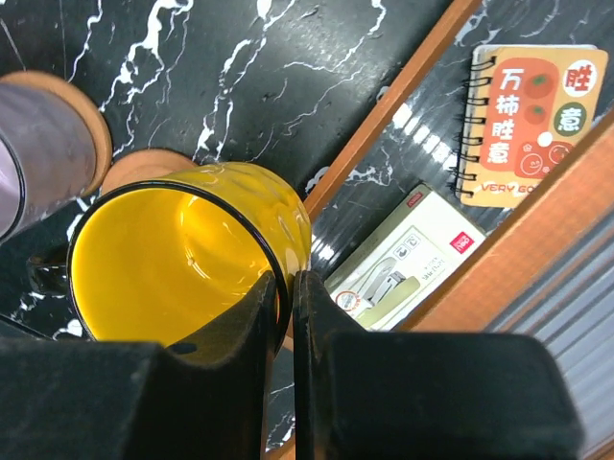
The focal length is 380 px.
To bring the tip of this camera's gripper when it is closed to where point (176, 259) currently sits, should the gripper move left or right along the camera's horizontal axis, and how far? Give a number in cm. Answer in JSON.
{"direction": "left", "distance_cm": 5.8}

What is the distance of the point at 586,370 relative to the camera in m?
0.164

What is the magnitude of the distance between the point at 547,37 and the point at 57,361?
31.4cm

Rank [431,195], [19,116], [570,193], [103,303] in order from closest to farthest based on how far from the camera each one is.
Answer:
[570,193]
[103,303]
[19,116]
[431,195]

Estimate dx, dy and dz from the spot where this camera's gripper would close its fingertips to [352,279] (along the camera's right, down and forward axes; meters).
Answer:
(0.040, 0.016, 0.120)

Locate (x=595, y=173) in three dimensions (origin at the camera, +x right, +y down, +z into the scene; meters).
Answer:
(0.094, -0.019, 0.122)

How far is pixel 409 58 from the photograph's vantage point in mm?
253

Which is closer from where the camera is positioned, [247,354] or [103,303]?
[247,354]

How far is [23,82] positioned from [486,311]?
0.308 meters

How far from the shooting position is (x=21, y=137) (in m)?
0.191

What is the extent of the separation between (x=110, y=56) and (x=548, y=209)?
271mm

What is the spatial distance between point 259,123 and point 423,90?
0.382ft

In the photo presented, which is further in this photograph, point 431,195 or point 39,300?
point 39,300

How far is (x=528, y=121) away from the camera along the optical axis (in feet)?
0.817

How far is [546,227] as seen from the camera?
0.129 metres

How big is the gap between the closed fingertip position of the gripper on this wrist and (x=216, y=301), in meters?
0.062

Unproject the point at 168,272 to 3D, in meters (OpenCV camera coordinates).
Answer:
(-0.068, 0.019, 0.184)

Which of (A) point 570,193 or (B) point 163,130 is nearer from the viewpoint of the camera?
(A) point 570,193

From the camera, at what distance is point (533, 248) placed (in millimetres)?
131

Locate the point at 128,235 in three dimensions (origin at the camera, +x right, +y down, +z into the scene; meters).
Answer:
(-0.077, 0.001, 0.161)

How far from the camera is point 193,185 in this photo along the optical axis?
0.130 m

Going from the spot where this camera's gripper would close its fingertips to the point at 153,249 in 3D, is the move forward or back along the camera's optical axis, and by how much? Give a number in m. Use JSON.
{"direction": "forward", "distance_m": 0.028}

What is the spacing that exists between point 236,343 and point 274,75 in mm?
224

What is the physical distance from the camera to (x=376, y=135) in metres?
0.256

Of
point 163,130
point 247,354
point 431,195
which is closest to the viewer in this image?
point 247,354

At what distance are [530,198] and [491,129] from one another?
0.467ft

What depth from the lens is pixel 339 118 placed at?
10.55 inches
